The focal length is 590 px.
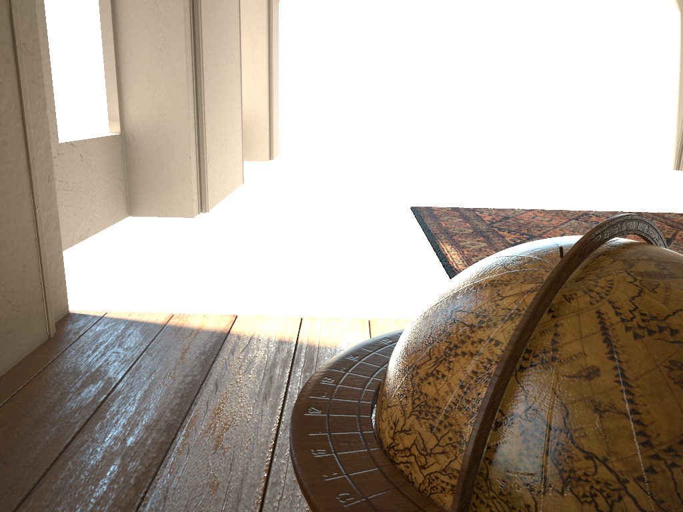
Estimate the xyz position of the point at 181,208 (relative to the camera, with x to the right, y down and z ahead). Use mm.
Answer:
(-2243, -832, 8270)

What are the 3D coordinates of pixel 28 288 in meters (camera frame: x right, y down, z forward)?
(-2.03, 0.13, 3.84)

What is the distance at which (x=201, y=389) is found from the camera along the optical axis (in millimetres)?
3460

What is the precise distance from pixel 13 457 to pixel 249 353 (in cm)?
153

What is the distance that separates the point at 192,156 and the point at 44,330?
4.54 meters

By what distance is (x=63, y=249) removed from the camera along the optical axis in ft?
21.0

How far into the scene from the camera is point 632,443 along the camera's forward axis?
0.88 metres

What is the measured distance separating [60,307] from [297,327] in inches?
70.8

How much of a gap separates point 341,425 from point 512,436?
420mm

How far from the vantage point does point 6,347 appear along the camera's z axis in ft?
11.8

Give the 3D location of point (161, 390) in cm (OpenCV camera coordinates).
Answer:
(-105, 71, 343)

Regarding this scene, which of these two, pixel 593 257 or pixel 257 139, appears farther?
pixel 257 139

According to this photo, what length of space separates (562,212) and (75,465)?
27.1 ft

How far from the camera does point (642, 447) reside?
2.86ft

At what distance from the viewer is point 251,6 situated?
48.7 feet

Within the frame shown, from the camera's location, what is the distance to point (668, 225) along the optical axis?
8.45 metres

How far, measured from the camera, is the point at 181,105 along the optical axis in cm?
789

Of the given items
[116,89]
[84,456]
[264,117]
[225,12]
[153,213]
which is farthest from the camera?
[264,117]

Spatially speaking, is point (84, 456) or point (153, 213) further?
point (153, 213)

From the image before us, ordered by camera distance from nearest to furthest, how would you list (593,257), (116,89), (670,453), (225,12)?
(670,453), (593,257), (116,89), (225,12)

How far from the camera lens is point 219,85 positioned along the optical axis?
30.5 feet

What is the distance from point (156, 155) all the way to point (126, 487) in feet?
20.5
